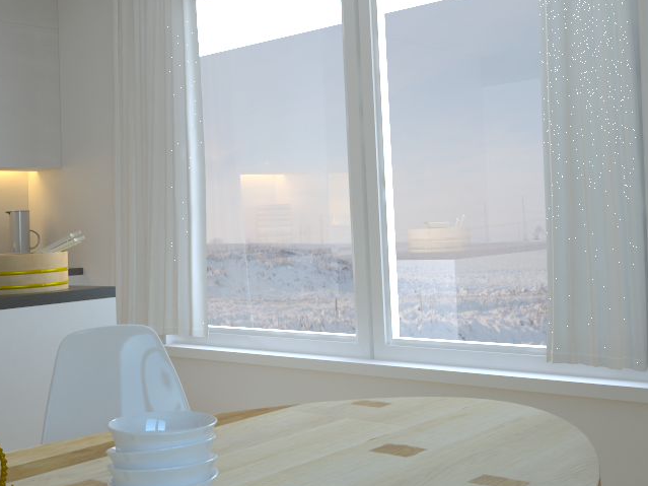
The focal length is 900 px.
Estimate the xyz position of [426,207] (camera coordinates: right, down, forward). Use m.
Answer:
(0.43, -0.15, 3.79)

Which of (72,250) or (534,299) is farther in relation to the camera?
(72,250)

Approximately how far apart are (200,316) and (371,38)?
164 centimetres

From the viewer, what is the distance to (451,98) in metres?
3.68

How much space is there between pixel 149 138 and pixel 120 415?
2532mm

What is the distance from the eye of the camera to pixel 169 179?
464 cm

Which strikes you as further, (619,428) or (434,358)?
(434,358)

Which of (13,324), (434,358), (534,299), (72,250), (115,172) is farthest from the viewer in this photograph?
(72,250)

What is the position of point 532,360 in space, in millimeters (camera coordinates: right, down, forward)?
(799, 447, 3453)

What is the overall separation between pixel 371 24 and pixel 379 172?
0.66 meters

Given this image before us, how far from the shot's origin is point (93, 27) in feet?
17.1

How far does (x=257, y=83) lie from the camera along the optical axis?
175 inches

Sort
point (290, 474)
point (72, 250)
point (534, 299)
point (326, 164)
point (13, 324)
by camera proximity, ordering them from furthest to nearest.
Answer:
1. point (72, 250)
2. point (326, 164)
3. point (534, 299)
4. point (13, 324)
5. point (290, 474)

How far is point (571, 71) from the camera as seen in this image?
3112 millimetres

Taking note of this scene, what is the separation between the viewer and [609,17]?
301 cm

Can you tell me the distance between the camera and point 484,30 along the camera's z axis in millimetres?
3552

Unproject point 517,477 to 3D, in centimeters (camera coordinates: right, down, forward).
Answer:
(31, 38, 148)

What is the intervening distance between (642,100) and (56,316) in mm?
2151

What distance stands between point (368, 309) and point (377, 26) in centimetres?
125

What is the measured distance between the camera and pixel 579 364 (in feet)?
10.9

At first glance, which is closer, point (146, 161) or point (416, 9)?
point (416, 9)

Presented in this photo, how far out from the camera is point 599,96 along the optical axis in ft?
10.0

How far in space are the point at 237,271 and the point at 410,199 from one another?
3.78 ft
